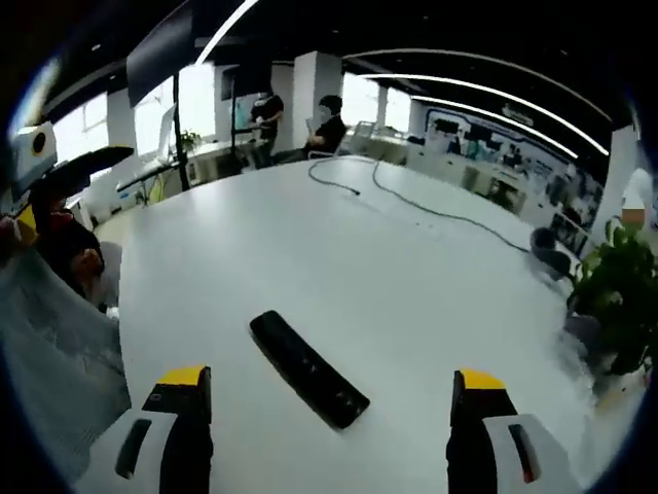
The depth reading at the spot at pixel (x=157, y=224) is 42.9cm.
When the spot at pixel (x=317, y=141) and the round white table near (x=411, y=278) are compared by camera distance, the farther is the spot at pixel (x=317, y=141).
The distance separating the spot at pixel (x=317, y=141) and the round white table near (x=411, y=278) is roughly 206.2cm.
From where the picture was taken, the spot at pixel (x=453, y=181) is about 209.5cm away.
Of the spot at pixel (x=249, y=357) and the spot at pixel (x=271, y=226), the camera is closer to the spot at pixel (x=249, y=357).
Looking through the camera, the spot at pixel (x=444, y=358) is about 20.7cm away.
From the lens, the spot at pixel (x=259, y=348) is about 21.5cm away.
